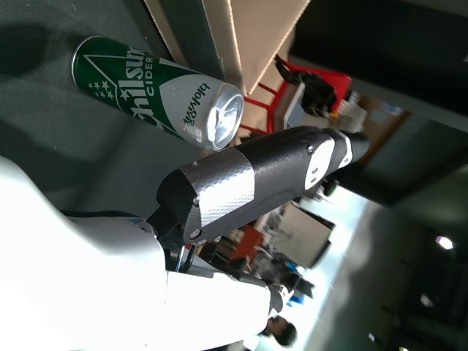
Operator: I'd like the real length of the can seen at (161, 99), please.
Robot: 13.9cm
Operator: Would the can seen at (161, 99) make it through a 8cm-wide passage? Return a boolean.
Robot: True
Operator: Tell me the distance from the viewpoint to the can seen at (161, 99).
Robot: 20.2cm
